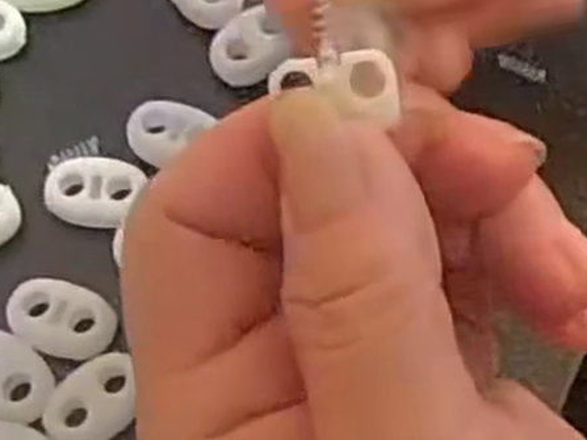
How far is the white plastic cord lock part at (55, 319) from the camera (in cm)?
21.5
